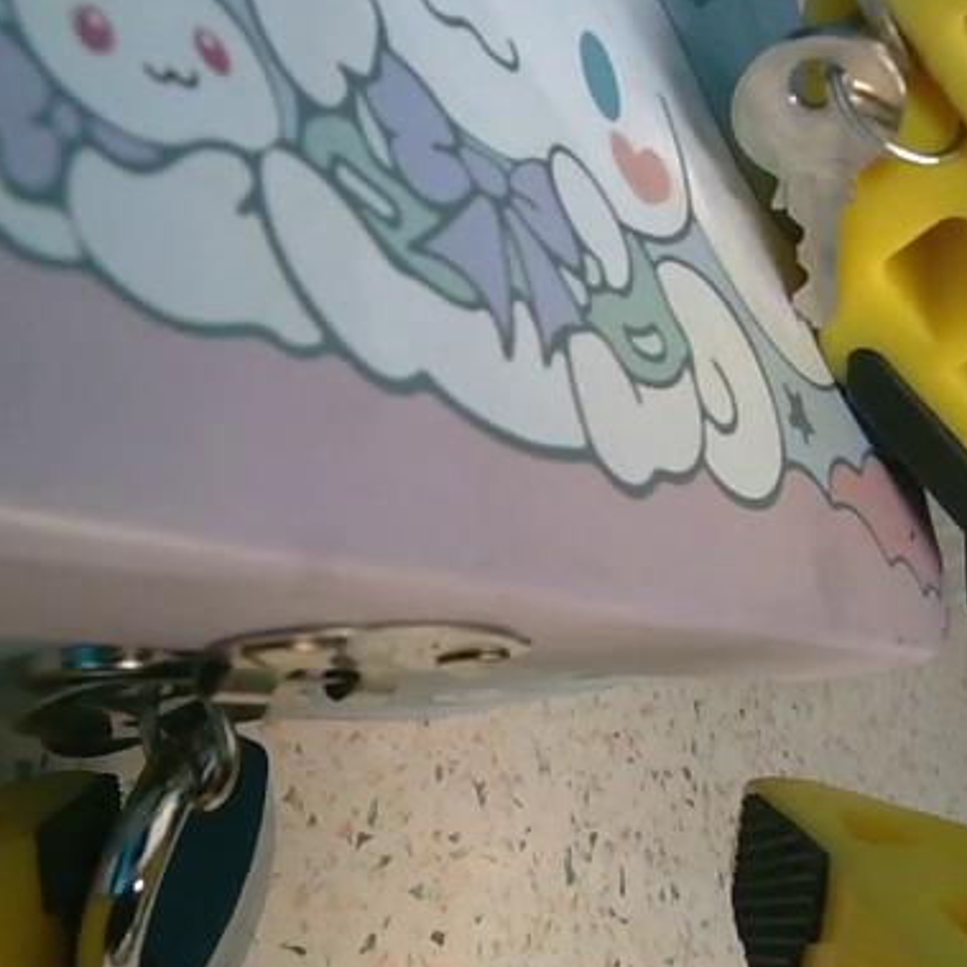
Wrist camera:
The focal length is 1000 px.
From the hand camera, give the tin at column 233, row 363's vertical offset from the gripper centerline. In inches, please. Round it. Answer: up 2 in
